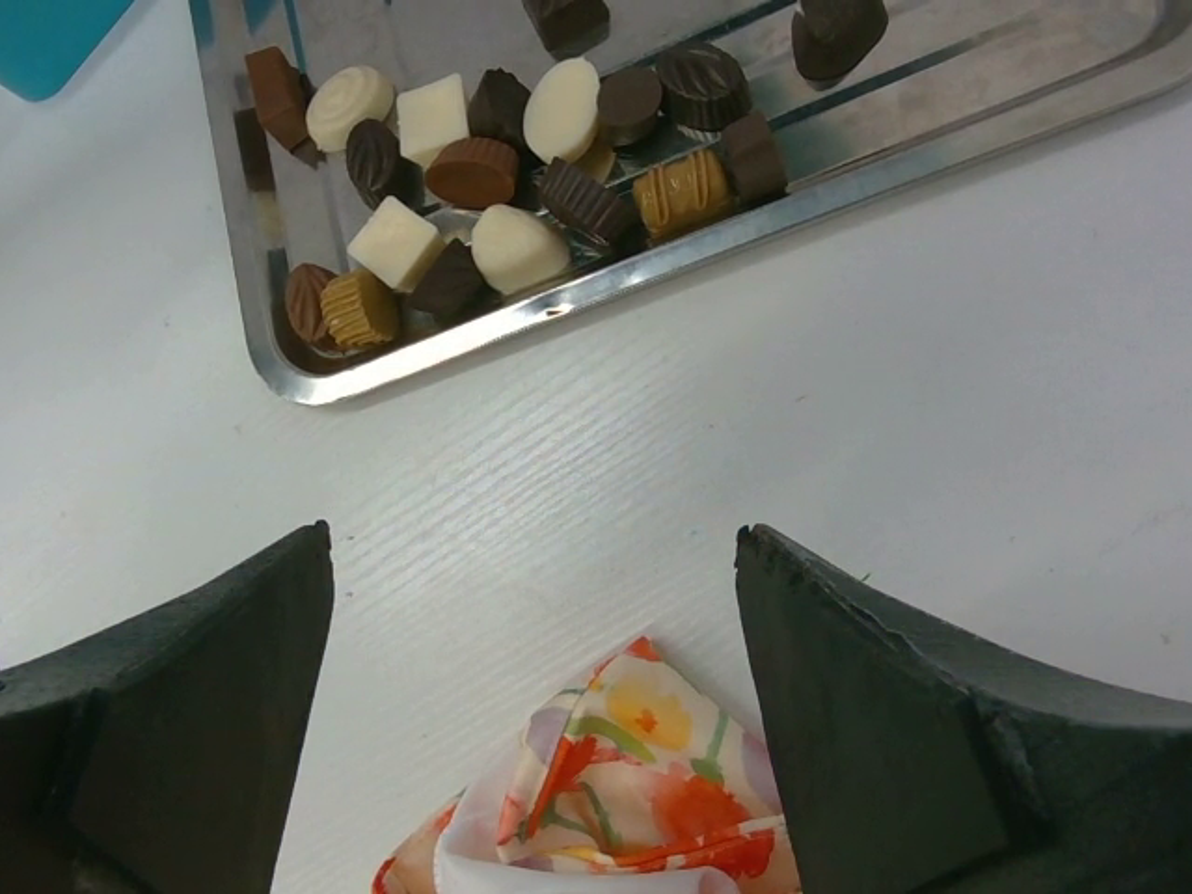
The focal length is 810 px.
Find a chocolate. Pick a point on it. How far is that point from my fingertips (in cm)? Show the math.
Where the fingertips would meet: pixel (531, 540), depth ≈ 15.0 cm
Chocolate: pixel (704, 88), depth ≈ 27.0 cm
Forward = object depth − fingertip depth = 27.0 − 15.0 = 12.0 cm
Right of the fingertips ≈ 5.7 cm
Down from the fingertips ≈ -13.8 cm
Straight-line distance = √(forward² + right² + down²) = √(12.0² + 5.7² + (-13.8)²) = 19.2 cm
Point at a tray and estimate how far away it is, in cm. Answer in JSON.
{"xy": [989, 73], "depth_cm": 25.7}
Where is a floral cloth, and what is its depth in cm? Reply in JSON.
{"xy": [639, 792], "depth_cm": 24.0}
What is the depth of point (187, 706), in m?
0.088
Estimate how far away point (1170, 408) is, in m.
0.227
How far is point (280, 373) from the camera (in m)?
0.311
